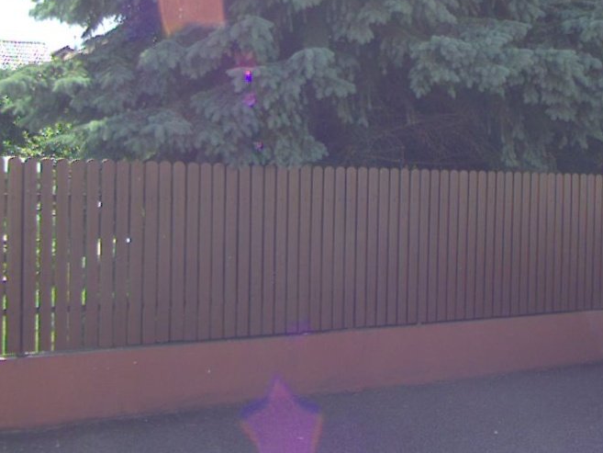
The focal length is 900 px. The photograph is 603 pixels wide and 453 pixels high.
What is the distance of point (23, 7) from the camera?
8563 millimetres

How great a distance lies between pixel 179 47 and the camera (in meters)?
6.15

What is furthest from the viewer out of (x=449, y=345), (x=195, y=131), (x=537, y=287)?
(x=537, y=287)

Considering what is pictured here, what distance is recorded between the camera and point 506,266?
7.96 metres

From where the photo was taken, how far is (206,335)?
21.0ft

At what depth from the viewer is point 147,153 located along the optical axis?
6.68m

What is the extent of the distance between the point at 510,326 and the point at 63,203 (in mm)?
4110

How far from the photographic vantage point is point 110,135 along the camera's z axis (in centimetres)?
634

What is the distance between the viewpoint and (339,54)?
654 centimetres

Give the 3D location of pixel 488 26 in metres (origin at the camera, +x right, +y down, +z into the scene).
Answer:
(1.33, -1.37, 6.44)

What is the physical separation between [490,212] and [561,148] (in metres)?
2.57

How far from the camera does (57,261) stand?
5748mm

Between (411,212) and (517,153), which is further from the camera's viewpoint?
(517,153)

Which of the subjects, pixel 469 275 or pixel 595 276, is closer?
pixel 469 275

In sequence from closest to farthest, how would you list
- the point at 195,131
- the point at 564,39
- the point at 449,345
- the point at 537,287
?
1. the point at 195,131
2. the point at 564,39
3. the point at 449,345
4. the point at 537,287

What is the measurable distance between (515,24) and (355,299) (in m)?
2.30

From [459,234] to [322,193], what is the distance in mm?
1399

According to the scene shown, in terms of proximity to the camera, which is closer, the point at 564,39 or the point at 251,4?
the point at 251,4

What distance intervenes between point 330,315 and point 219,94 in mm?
1893

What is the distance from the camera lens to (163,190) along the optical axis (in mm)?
6195

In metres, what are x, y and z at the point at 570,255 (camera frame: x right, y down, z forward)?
(2.46, 0.25, 8.38)

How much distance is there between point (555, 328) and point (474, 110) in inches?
79.6

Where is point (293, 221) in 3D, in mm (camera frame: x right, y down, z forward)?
(-67, -39, 6780)
